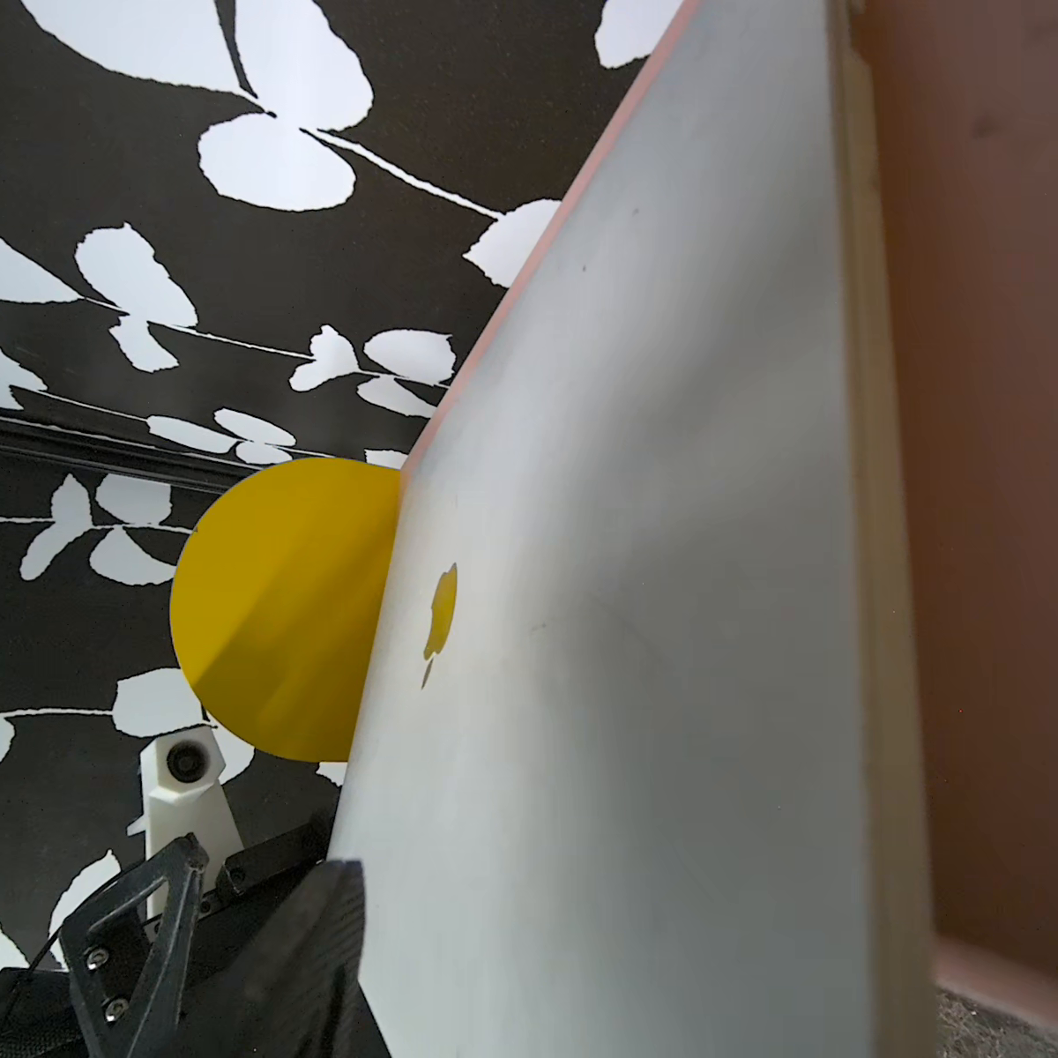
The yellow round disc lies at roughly 39.8 centimetres from the camera.
